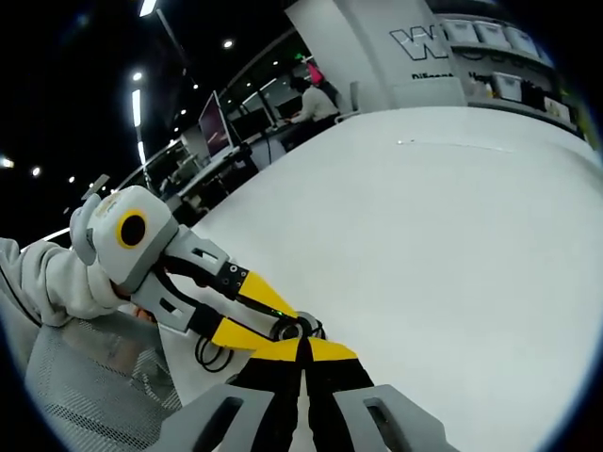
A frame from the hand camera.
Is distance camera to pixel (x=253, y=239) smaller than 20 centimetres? No.
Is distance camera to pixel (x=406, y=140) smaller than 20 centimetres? No.
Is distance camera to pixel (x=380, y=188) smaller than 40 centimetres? Yes.
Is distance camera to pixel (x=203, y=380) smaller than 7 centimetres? No.
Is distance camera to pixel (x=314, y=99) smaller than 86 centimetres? No.
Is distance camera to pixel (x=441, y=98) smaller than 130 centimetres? Yes.
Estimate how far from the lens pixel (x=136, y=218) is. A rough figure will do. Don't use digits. Ten centimetres.
